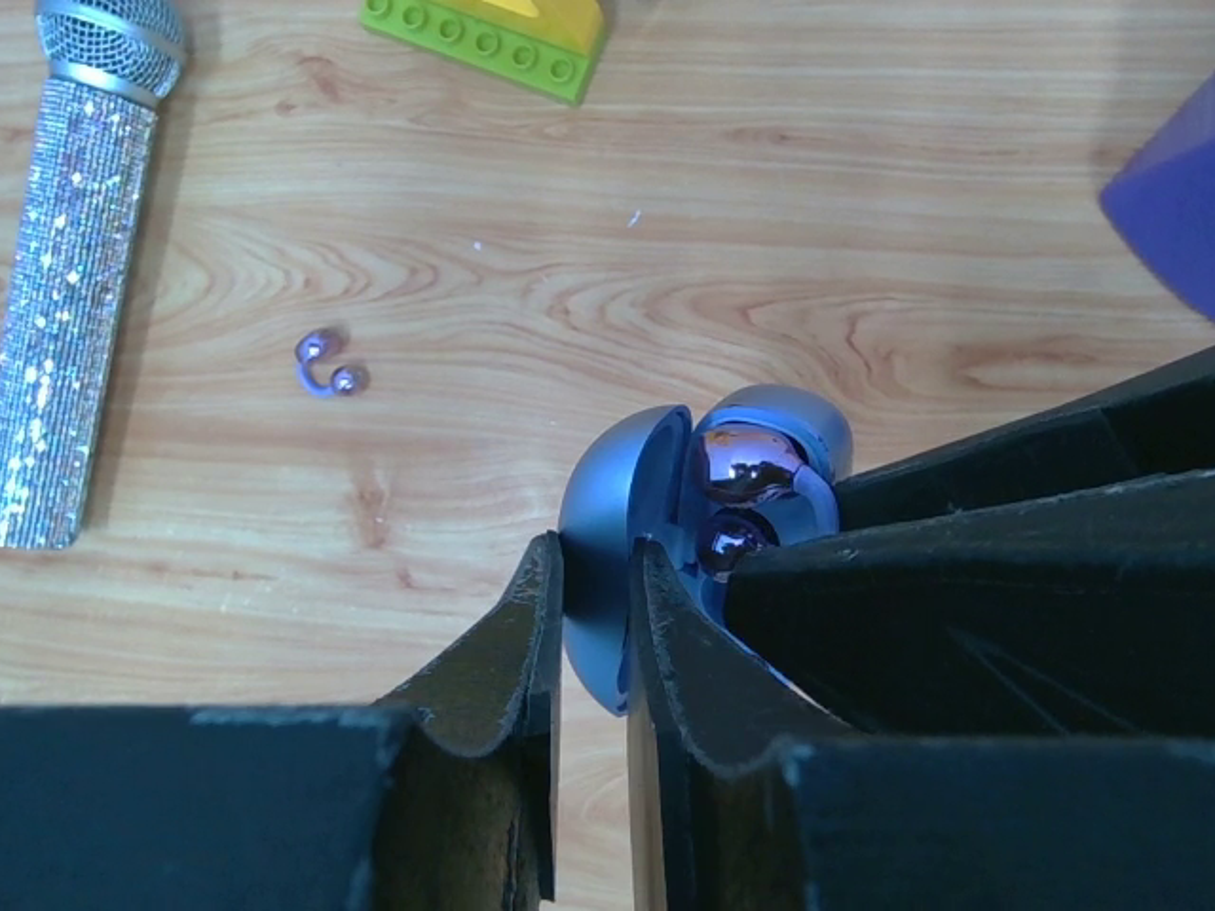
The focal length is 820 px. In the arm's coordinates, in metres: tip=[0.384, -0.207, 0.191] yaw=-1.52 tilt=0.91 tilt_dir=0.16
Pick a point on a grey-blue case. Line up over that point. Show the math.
Grey-blue case: pixel (614, 522)
Where the gripper would land: (663, 512)
Gap right in the image ≈ 0.004 m
Gap up in the image ≈ 0.008 m
Image right, in the arm's axes = (cos(yaw), sin(yaw)) = (cos(-1.52), sin(-1.52)) = (0.051, -0.999)
Image up, in the arm's axes = (-sin(yaw), cos(yaw)) = (0.999, 0.051)
Move = gap right × image right + gap up × image up = 0.004 × (0.051, -0.999) + 0.008 × (0.999, 0.051) = (0.008, -0.004) m
Target = tip + move = (0.384, -0.207) + (0.008, -0.004) = (0.392, -0.211) m
Distance to move = √(0.008² + (-0.004)²) = 0.009 m
Already lined up (within 0.02 m)? 0.009 < 0.02, so yes
